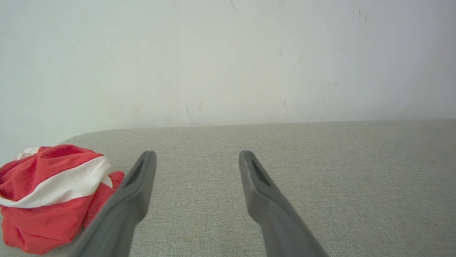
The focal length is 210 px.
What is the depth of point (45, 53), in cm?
49.3
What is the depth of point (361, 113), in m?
0.589
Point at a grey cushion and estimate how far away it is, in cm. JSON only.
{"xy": [379, 180], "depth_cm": 27.7}
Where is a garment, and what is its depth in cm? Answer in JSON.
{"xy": [52, 188], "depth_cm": 21.1}
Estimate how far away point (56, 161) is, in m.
0.227
